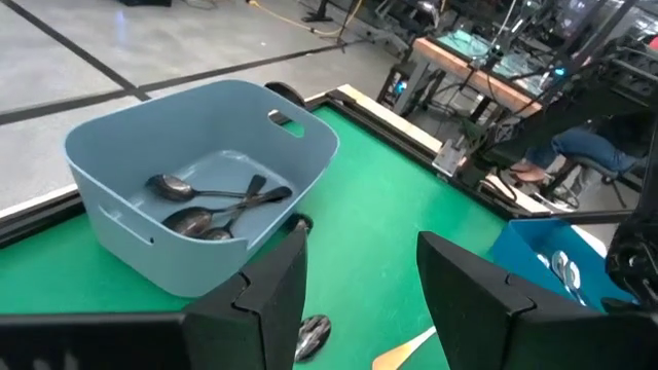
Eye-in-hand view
Operator: What's the approach-axis offset to the grey-blue bin seen at (x=199, y=135) from the fingertips? Report lengths in centimetres.
Robot: approximately 35.0 cm
Operator: How far should you strafe to line up with the grey-blue bin seen at (x=199, y=135)? Report lengths in centimetres.
Robot: left: 19.1 cm
